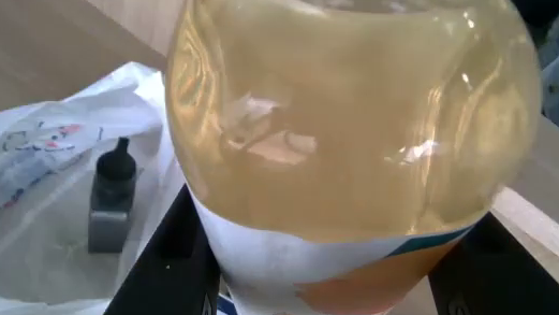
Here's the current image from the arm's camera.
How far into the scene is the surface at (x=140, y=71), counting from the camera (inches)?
approximately 15.4 inches
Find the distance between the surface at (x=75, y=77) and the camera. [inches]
approximately 17.9 inches
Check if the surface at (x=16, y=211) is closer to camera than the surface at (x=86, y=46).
yes
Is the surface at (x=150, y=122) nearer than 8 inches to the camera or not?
no
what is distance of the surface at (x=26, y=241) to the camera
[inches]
approximately 13.8 inches
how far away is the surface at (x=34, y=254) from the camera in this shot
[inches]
approximately 13.7 inches
